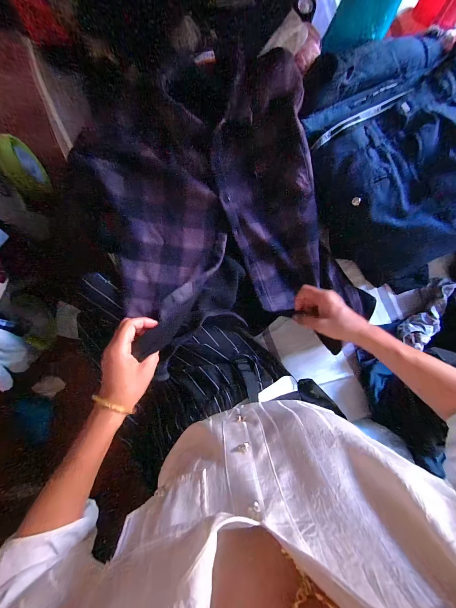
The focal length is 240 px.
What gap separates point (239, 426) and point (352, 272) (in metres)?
0.448

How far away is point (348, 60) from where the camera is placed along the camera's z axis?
1.440 feet

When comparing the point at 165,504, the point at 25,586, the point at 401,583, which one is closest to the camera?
the point at 401,583

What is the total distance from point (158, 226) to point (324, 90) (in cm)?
41.2

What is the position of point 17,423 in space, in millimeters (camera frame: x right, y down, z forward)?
(-796, 451, 915)

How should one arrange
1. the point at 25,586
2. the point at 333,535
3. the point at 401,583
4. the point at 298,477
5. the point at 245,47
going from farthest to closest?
1. the point at 245,47
2. the point at 25,586
3. the point at 298,477
4. the point at 333,535
5. the point at 401,583

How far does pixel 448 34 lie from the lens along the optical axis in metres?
0.505

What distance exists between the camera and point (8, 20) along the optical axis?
40.45 inches

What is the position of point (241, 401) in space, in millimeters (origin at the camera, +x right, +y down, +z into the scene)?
(21, 148, 369)

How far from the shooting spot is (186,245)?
51.8 centimetres

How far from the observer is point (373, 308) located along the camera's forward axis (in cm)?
55.3

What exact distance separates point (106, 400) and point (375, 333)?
1.331ft

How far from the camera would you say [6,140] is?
824mm

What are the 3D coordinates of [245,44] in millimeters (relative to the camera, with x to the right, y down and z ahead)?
(32, -471, 438)

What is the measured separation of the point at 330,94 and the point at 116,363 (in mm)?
607

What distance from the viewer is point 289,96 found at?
435 millimetres

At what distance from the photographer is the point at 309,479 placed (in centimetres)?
19.8

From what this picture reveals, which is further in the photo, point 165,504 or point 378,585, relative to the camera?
point 165,504

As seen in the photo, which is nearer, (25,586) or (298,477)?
(298,477)

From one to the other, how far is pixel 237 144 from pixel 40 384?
114.0 centimetres

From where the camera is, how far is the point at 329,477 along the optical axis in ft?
0.634

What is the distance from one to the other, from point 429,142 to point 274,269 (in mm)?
361

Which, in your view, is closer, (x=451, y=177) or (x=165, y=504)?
(x=165, y=504)
